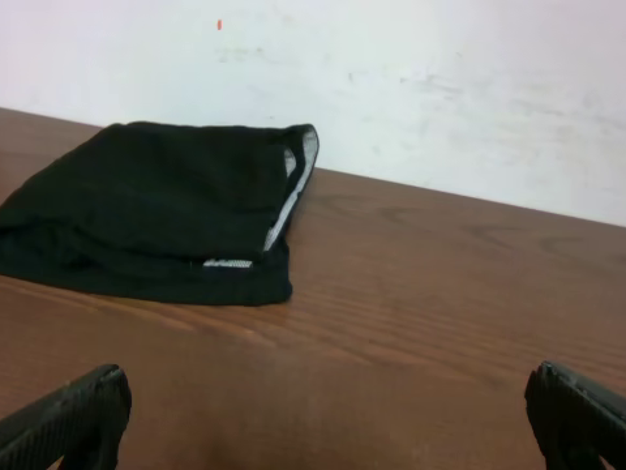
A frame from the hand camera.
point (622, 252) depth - 52.9 cm.
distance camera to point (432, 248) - 47.2 cm.
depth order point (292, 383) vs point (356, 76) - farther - Point (356, 76).
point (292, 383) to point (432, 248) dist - 24.7 cm.
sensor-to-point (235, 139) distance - 49.3 cm.
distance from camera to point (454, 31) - 50.0 cm.
